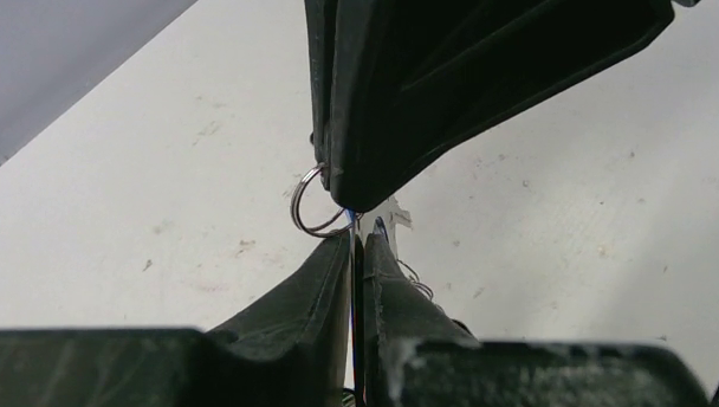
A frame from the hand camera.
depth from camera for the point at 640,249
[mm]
Approximately 369 mm
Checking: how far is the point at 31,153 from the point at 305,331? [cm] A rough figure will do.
Approximately 66 cm
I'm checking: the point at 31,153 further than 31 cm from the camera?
Yes
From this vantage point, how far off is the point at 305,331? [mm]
Approximately 78 mm
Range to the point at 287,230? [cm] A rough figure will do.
Approximately 46 cm
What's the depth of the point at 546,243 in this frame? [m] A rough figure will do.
Approximately 0.39 m
